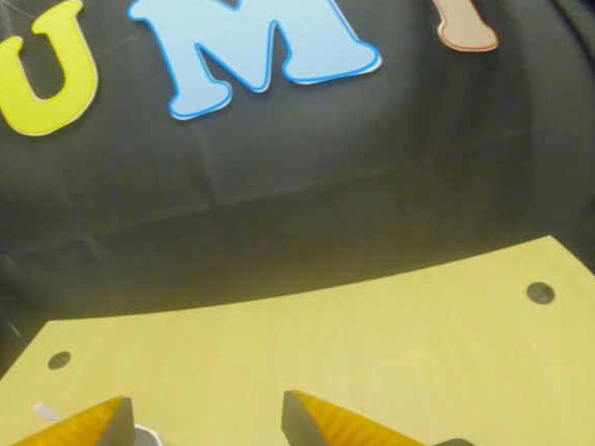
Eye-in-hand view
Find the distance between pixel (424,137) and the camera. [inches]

The depth is 20 inches.

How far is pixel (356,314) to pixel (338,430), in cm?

That's roughly 40 centimeters.

